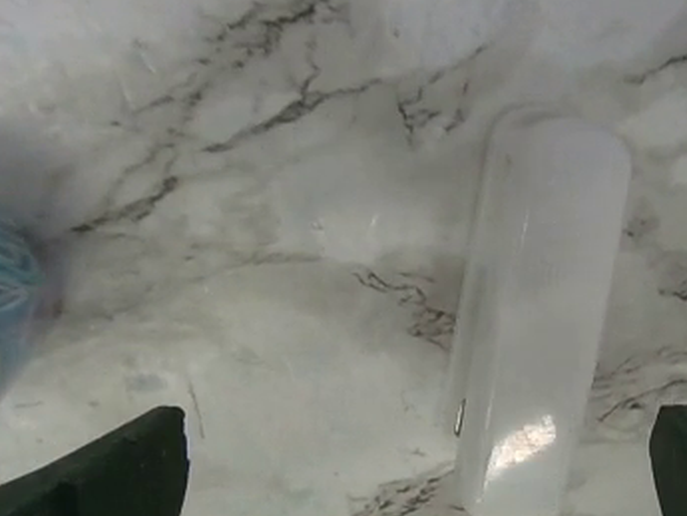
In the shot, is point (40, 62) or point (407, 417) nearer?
point (40, 62)

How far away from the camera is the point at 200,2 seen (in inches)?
7.78

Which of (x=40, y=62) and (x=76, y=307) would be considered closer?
(x=40, y=62)

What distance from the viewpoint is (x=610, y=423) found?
243mm

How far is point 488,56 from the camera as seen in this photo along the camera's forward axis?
0.20 metres

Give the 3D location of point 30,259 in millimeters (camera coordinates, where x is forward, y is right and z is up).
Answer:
(207, -77, -1)

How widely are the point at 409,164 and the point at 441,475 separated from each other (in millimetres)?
101

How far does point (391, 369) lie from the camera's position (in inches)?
9.16

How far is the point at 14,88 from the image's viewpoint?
0.20 meters

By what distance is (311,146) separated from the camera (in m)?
0.21

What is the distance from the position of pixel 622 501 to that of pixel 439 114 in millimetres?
147

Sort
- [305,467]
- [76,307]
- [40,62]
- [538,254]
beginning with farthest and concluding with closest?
[305,467] > [76,307] > [40,62] > [538,254]

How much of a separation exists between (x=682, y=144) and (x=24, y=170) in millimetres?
174

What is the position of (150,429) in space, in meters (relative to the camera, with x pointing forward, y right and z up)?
(0.134, -0.032, -0.029)

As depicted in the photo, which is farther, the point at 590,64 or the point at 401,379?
the point at 401,379

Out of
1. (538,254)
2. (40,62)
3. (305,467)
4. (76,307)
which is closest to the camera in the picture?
(538,254)

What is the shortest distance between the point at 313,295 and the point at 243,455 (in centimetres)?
5.6

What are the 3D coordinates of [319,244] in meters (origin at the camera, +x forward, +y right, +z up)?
(0.219, -0.006, 0.004)

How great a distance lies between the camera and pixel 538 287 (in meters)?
0.18

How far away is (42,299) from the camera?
0.22m

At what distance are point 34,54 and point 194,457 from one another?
118 millimetres

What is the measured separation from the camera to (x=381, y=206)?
0.22 metres
